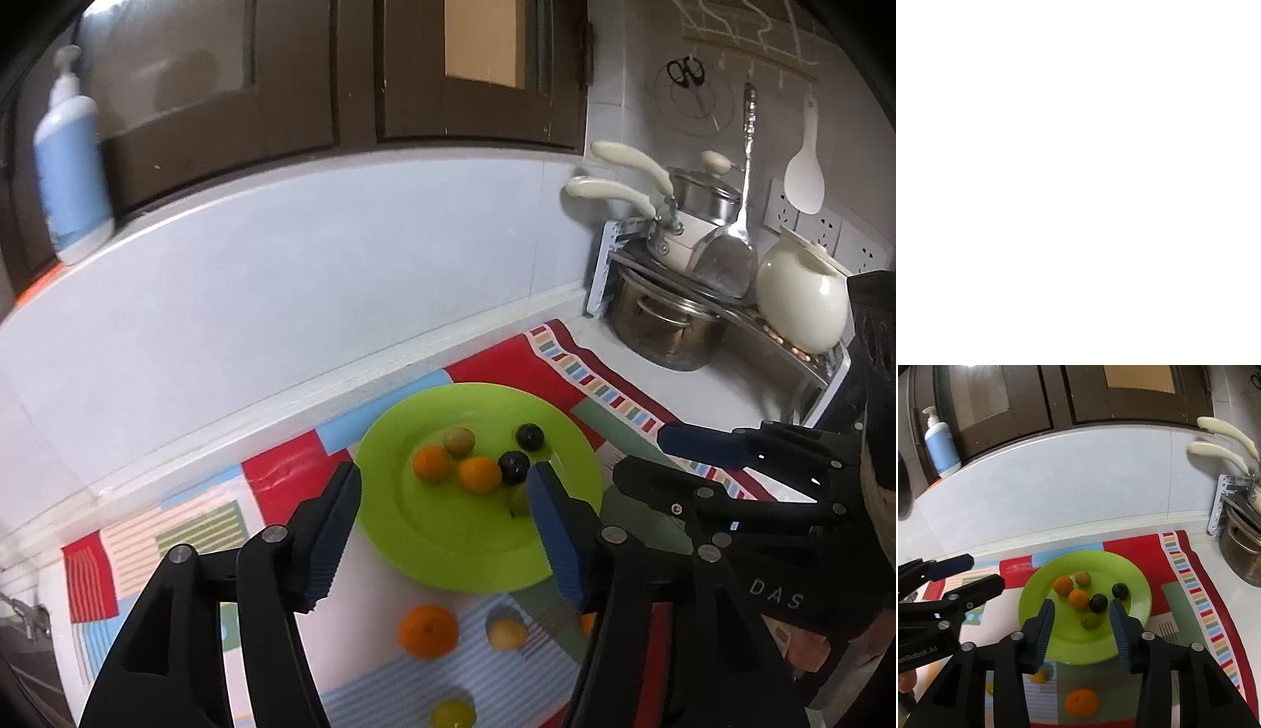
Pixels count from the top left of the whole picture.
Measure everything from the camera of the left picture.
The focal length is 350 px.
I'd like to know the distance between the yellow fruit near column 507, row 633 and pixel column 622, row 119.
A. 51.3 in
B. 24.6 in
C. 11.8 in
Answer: B
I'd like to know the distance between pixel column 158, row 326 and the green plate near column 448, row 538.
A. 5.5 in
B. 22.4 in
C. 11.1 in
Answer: C
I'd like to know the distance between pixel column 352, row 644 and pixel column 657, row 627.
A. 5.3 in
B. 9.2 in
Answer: B
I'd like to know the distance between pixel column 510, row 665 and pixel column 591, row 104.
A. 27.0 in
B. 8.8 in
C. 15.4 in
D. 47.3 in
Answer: A
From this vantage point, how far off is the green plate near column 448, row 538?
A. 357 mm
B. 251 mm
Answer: B
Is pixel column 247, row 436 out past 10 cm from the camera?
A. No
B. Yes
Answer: B
